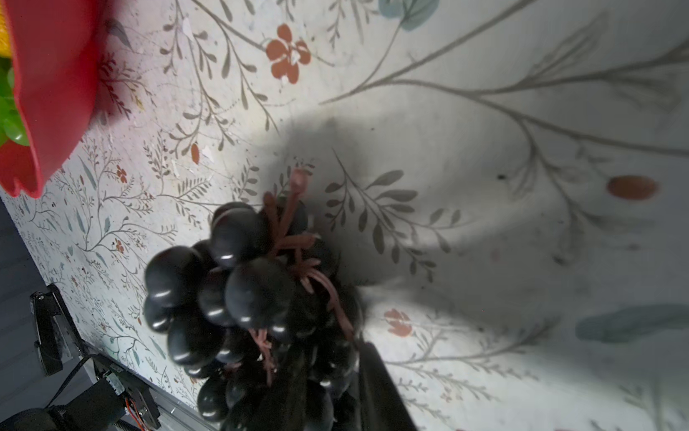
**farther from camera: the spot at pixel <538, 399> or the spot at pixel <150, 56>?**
the spot at pixel <150, 56>

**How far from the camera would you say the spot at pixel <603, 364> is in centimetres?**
roughly 8.3 centimetres

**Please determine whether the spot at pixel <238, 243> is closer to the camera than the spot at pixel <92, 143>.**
yes

